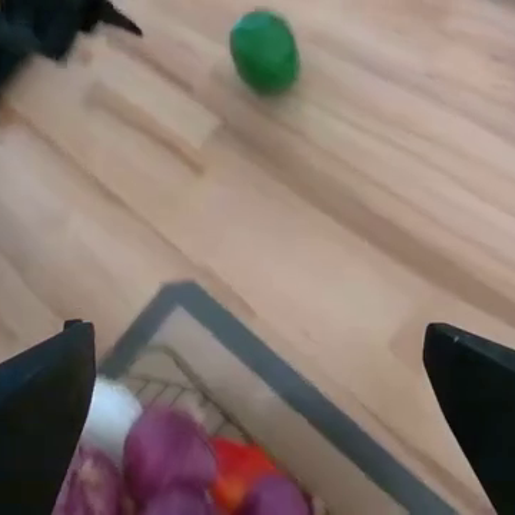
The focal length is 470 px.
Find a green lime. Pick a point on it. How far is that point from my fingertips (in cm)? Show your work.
Where the fingertips would meet: pixel (269, 341), depth ≈ 10.9 cm
Green lime: pixel (263, 47), depth ≈ 43.3 cm
Ahead = object depth - fingertip depth = 43.3 - 10.9 = 32.4 cm
Right of the fingertips ≈ 2.6 cm
Down from the fingertips ≈ -21.9 cm
Total distance = √(ahead² + right² + down²) = √(32.4² + 2.6² + (-21.9)²) = 39.2 cm
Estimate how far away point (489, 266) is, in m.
0.38
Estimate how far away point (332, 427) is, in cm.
38.0
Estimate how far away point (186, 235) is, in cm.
46.8
